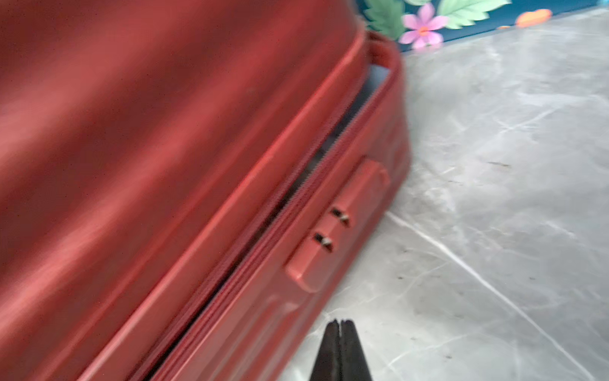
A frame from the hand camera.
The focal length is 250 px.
What's the depth to the spot at pixel column 295, row 37? Use a full sentence.
Answer:
Along the camera's viewing axis, the spot at pixel column 295, row 37 is 110 mm out.
quick q: the spot at pixel column 504, row 94 farther from cam than the spot at pixel column 322, row 248? Answer yes or no.
Answer:
yes
Can you tell how far the spot at pixel column 36, row 133 is from the camera? Use a full sentence.
Answer:
Measured from the camera, the spot at pixel column 36, row 133 is 81 mm away.
If I drew a straight line from the spot at pixel column 504, row 94 to the spot at pixel column 36, row 133, how long would it be? Use a full sentence.
Answer:
A straight line from the spot at pixel column 504, row 94 to the spot at pixel column 36, row 133 would be 336 mm long.
At what distance from the camera does the spot at pixel column 239, row 249 appear? Use a full sentence.
Answer:
The distance between the camera and the spot at pixel column 239, row 249 comes out to 131 mm.
Looking at this photo, what's the depth of the spot at pixel column 186, row 312? Use a full sentence.
Answer:
The distance between the lens and the spot at pixel column 186, row 312 is 126 mm.
